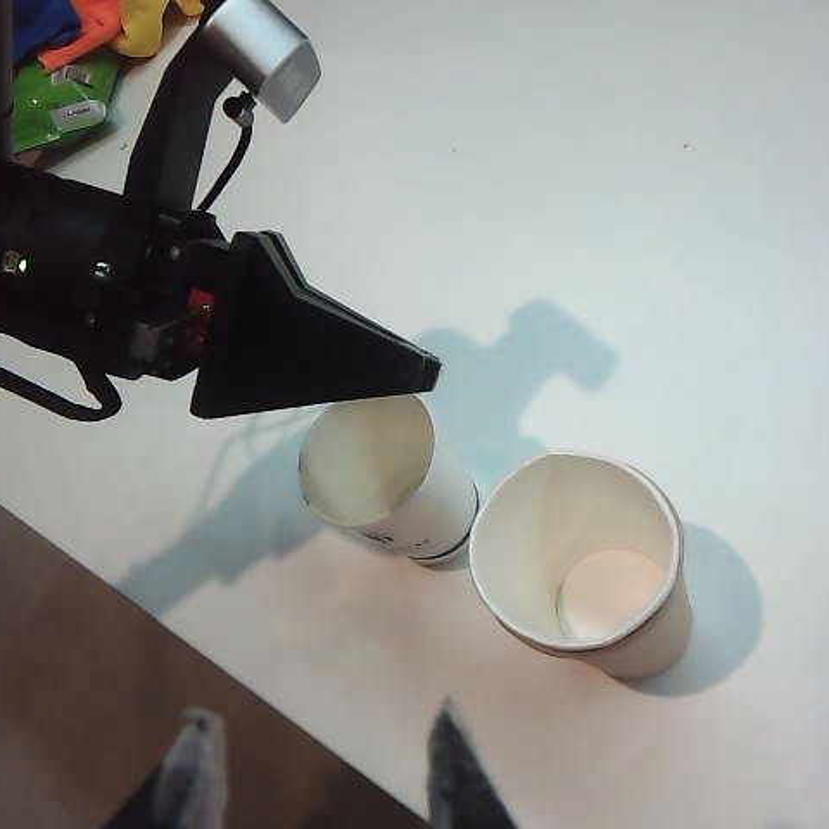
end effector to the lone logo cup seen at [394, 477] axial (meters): 0.28
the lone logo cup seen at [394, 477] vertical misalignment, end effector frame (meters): down by 0.17
